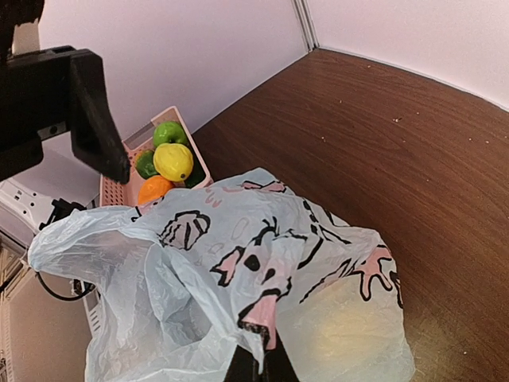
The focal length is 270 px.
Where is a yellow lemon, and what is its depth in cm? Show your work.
Location: (172, 157)
Edges: (173, 143), (173, 181)
Size in pixels = 181 − 143 = 38 px
Real size ≈ 6.4 cm
Depth = focal length × real size / size in pixels = 270 × 6.4 / 38 = 45.5 cm
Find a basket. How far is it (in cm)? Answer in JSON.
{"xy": [114, 194], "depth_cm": 49.8}
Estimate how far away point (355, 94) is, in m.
0.512
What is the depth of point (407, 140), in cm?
39.8
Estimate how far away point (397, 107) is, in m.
0.449
